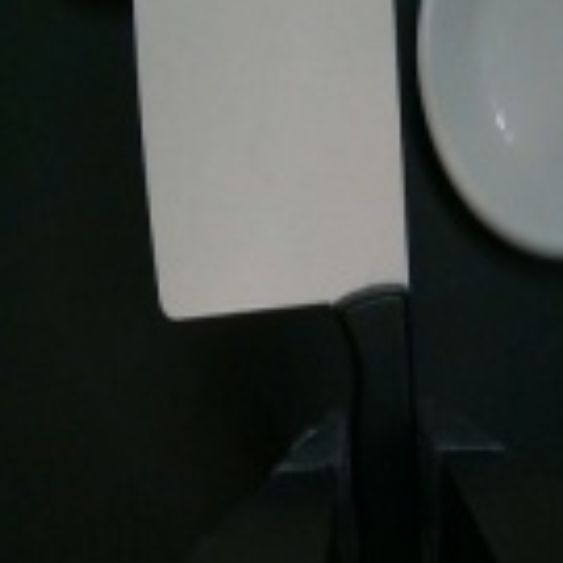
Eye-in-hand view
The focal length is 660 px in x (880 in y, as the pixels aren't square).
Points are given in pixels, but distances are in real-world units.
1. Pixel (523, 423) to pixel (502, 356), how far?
Roughly 2 centimetres.
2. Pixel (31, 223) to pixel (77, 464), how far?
Roughly 6 centimetres.
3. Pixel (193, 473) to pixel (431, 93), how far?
Roughly 12 centimetres.
